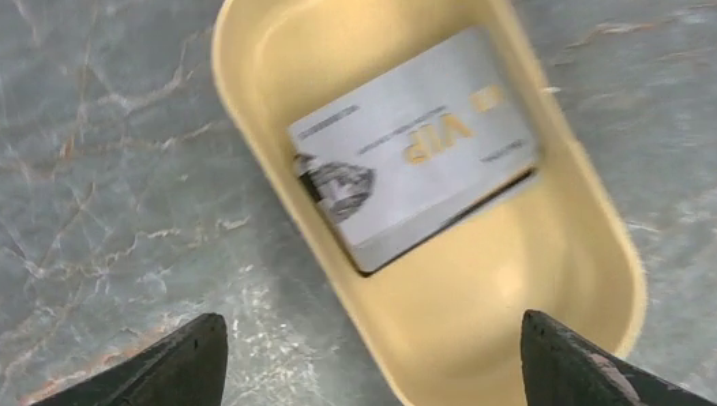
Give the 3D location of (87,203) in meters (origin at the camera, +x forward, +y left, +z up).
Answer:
(0.252, 0.114, -0.001)

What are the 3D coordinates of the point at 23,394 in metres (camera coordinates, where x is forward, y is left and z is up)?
(0.253, 0.145, -0.083)

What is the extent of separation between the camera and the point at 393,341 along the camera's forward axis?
249 mm

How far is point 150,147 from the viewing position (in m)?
0.251

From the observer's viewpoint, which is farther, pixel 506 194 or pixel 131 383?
pixel 506 194

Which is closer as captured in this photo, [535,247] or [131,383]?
[131,383]

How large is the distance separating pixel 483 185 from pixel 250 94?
9.9 centimetres

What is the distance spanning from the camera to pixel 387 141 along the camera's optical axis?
0.233m

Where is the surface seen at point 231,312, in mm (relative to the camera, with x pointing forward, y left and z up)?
(253, 55, -47)

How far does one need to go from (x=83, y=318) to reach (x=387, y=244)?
0.135 meters

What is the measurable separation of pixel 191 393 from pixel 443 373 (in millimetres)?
157

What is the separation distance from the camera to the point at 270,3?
0.749 feet

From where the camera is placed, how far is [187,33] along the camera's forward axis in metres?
0.251

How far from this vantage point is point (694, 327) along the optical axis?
9.97 inches

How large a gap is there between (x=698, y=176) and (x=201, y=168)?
0.214 meters

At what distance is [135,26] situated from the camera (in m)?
0.251

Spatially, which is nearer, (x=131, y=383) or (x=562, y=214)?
(x=131, y=383)

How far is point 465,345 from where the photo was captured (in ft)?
0.827

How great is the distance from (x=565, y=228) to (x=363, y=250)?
0.085 metres

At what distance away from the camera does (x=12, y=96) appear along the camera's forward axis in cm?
25.1

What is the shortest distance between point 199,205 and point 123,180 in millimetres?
33
